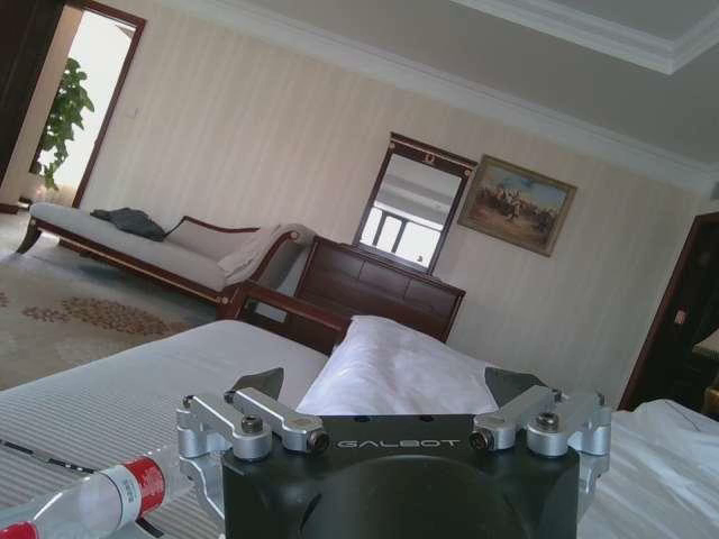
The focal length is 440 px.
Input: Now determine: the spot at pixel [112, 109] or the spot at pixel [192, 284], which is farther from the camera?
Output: The spot at pixel [112, 109].
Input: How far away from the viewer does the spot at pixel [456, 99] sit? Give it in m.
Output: ~3.62 m.
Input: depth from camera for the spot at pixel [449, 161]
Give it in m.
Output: ~3.56 m.
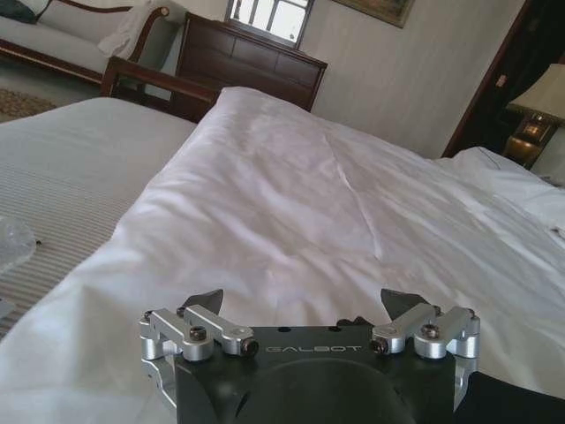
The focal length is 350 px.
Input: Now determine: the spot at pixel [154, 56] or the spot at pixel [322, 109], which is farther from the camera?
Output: The spot at pixel [322, 109].
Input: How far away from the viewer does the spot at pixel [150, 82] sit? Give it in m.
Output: ~1.43 m.
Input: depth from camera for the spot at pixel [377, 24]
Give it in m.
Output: ~3.14 m.
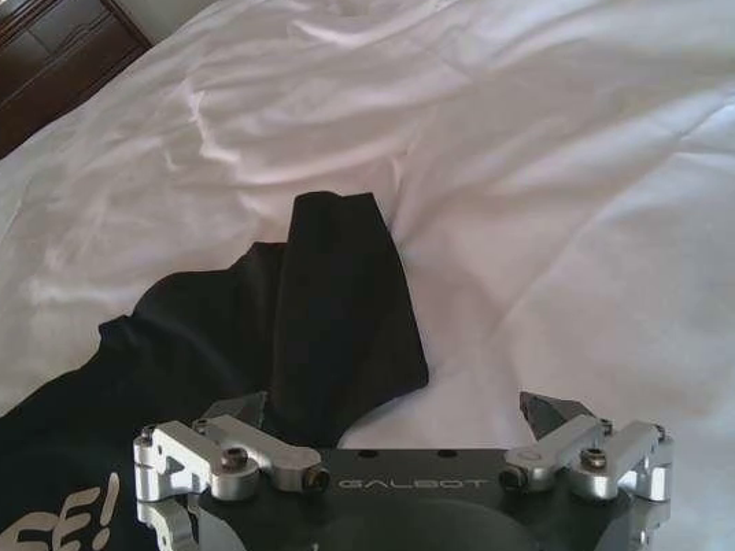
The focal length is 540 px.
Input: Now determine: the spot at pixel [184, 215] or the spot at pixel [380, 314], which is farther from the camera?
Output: The spot at pixel [184, 215].
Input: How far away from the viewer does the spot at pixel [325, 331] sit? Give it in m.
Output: ~0.33 m.
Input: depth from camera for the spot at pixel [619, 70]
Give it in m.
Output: ~0.35 m.
